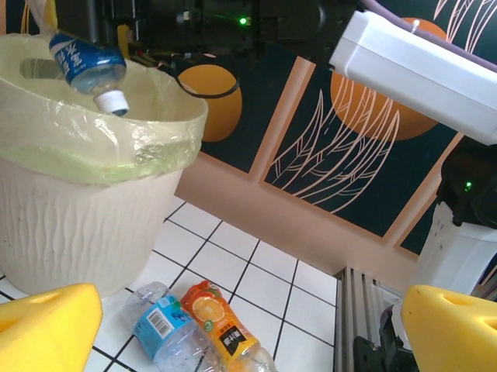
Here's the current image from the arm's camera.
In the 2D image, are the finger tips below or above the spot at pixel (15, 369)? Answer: above
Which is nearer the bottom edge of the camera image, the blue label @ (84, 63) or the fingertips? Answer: the fingertips
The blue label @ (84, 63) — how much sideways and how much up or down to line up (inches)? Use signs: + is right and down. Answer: -6.3, -2.0
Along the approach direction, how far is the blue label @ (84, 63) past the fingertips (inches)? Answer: 9.7
